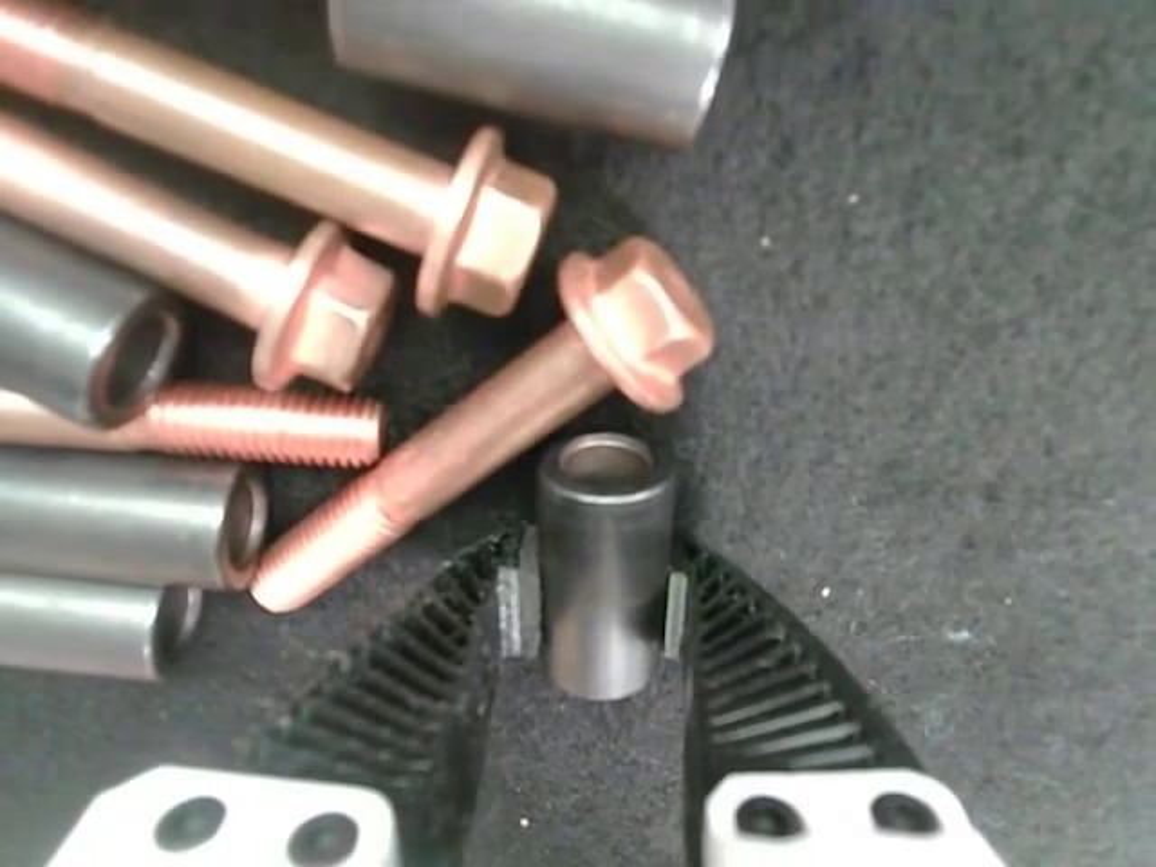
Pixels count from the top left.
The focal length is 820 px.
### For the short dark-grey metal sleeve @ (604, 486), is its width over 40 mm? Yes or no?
no

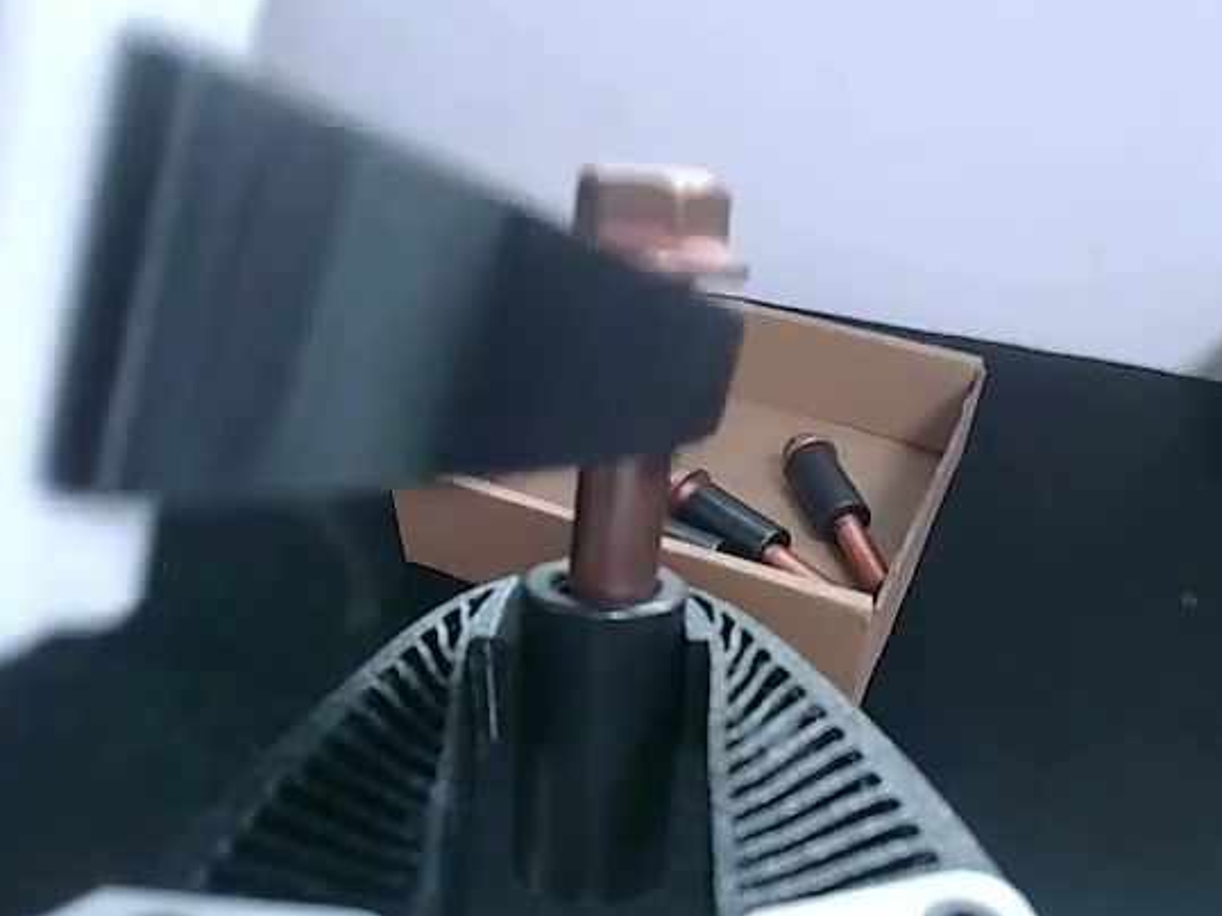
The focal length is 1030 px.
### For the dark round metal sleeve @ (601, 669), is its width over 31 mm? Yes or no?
no

